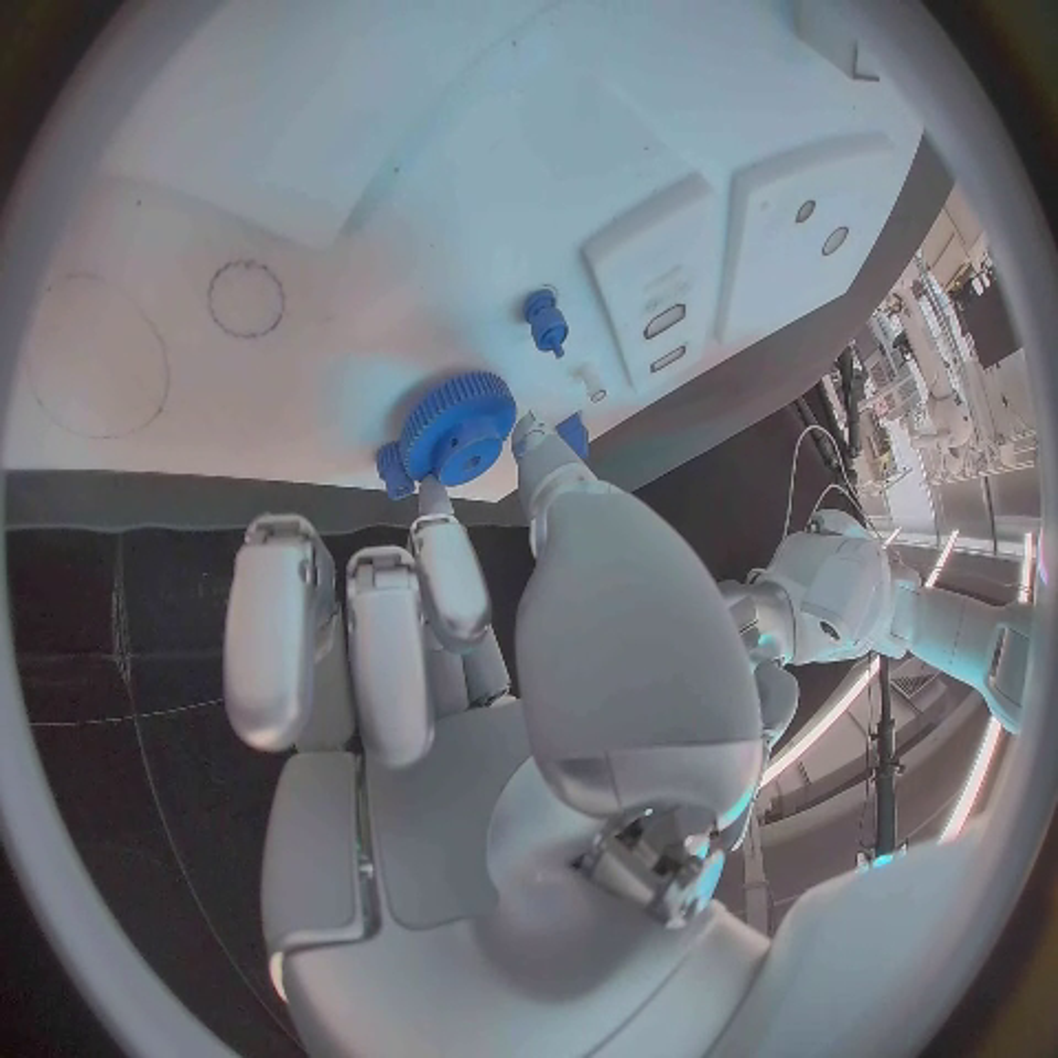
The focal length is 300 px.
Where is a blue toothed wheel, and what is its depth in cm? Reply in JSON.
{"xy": [457, 430], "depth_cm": 12.9}
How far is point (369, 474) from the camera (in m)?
0.17
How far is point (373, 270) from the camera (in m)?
0.07
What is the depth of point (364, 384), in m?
0.10
